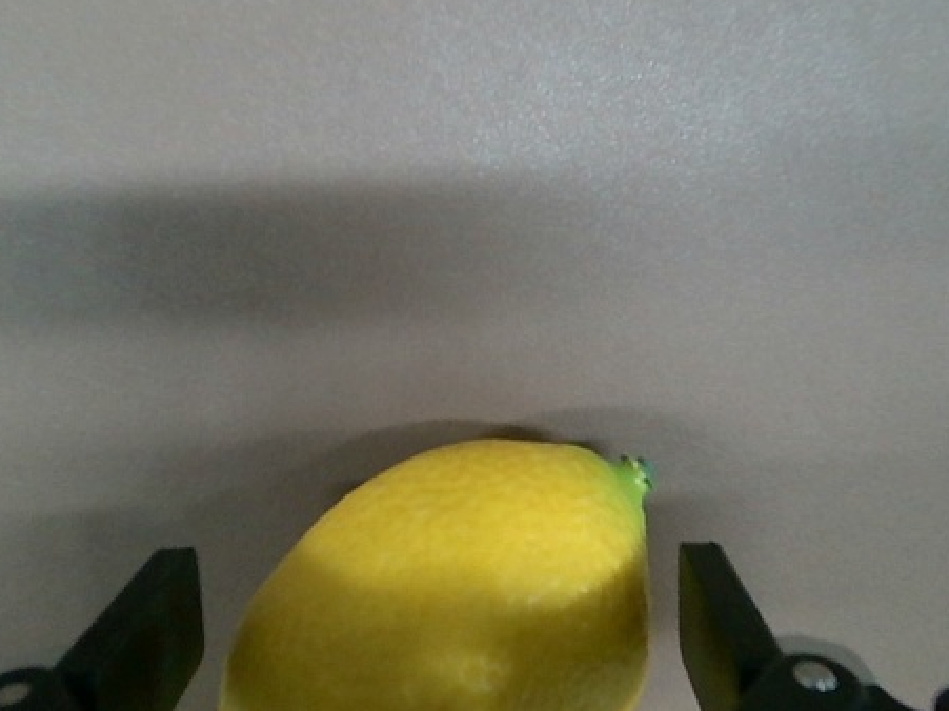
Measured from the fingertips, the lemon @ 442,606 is 3.7 centimetres away.
